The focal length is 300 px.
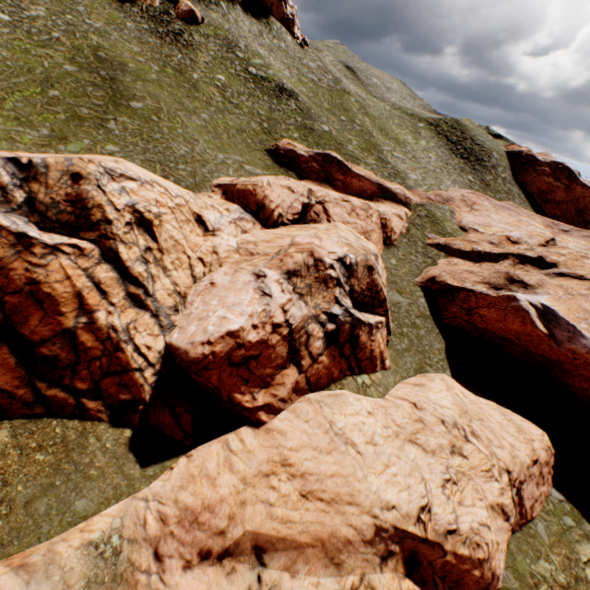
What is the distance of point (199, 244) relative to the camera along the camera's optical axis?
1912cm

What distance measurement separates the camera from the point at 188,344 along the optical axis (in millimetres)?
14102

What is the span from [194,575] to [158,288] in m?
12.6

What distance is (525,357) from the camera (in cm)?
2605

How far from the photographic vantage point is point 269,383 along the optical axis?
51.6ft

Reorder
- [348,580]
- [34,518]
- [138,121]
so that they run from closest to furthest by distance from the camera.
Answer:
[34,518], [348,580], [138,121]

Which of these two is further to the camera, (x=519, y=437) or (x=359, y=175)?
(x=359, y=175)

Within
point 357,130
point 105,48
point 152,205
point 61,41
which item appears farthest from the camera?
point 357,130

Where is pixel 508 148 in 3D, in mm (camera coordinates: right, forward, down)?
(43384, 59969, -29703)

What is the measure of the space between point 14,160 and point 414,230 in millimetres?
33561

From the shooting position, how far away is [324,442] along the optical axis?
14.6 m

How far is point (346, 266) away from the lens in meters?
18.8

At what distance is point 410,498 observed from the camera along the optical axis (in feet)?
45.3

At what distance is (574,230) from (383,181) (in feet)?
108

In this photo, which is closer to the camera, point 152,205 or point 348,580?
point 348,580

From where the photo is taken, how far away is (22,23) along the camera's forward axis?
28500mm

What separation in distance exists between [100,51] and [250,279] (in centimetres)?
3312

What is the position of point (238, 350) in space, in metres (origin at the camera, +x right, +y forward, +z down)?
(-2.77, 14.42, 2.73)

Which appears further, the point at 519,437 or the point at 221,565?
the point at 519,437

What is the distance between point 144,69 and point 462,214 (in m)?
41.5

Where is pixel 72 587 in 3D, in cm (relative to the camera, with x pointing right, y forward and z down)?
(-720, 954, 946)

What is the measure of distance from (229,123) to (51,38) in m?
18.1

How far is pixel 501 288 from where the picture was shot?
25406 millimetres
